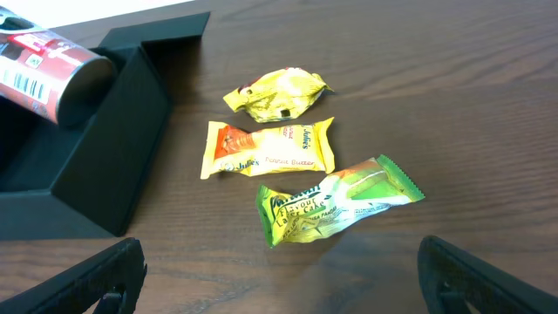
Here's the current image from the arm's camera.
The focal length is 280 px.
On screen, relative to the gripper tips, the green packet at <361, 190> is higher.
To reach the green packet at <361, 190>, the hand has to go right.
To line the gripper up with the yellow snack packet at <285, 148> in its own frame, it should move 0.7 cm to the right and 2.8 cm down.
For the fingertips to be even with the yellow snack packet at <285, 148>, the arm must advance 16.0 cm.
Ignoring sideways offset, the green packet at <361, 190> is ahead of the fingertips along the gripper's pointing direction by 10.8 cm.
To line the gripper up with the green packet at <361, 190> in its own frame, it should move 6.2 cm to the right and 3.9 cm down.
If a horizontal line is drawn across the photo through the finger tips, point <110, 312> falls below it.
